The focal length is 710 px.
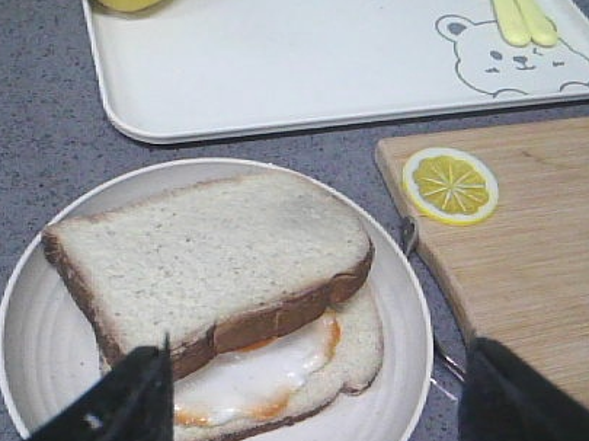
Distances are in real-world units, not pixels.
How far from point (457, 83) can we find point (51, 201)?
0.949ft

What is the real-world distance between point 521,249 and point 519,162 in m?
0.07

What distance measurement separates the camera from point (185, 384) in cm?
31.0

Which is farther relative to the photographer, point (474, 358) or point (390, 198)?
point (390, 198)

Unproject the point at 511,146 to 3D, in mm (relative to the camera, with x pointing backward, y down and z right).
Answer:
(-458, -48, 140)

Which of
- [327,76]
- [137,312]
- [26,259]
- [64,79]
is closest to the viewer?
[137,312]

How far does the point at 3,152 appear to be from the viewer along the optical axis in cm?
41.1

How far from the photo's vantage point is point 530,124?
473 mm

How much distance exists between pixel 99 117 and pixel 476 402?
0.38 metres

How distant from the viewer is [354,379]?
333 millimetres

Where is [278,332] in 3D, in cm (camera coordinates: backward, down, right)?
(-31.8, 5.0, -0.7)

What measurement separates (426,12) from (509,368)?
1.644 ft

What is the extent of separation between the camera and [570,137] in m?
0.47

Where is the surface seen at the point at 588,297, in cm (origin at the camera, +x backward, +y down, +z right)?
(-38.7, 4.2, 16.1)

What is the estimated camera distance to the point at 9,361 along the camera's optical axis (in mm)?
307

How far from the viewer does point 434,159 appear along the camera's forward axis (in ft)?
1.42

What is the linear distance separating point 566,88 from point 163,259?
346mm

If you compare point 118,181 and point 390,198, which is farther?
point 390,198

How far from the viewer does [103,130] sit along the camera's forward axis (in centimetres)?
43.3

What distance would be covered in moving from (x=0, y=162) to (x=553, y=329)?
31.4 centimetres

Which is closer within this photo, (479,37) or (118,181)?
(118,181)

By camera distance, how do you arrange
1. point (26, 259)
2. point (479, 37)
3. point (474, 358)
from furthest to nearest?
1. point (479, 37)
2. point (26, 259)
3. point (474, 358)

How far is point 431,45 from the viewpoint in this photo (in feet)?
1.75
